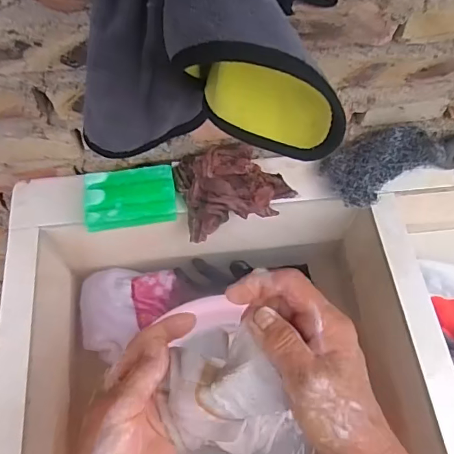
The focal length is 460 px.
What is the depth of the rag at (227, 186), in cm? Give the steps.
Edges: (189, 231), (296, 192)
Physical span ≈ 13.6 cm
Apparent span = √((296 - 189)² + (231 - 192)²) = 114 px
Depth = focal length × physical span / apparent span = 460 × 13.6 / 114 = 54.9 cm
